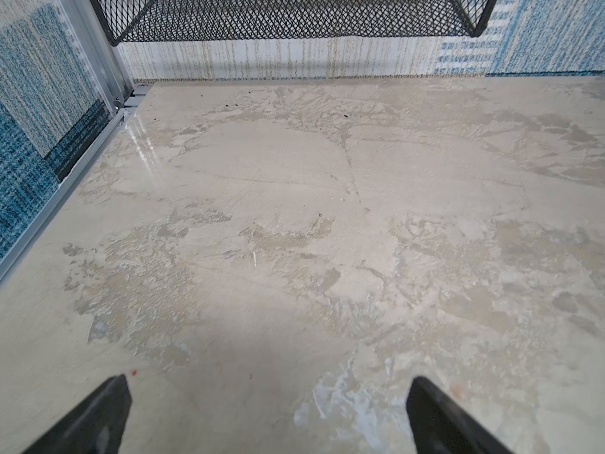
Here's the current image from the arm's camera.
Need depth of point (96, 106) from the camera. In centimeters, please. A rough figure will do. ~38 centimeters
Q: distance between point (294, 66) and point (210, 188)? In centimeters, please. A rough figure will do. ~22 centimeters
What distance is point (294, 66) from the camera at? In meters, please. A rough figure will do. ~0.38 meters
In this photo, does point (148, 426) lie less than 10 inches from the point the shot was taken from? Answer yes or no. Yes
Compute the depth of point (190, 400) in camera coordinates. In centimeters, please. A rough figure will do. ~15 centimeters
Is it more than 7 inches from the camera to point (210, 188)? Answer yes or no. Yes
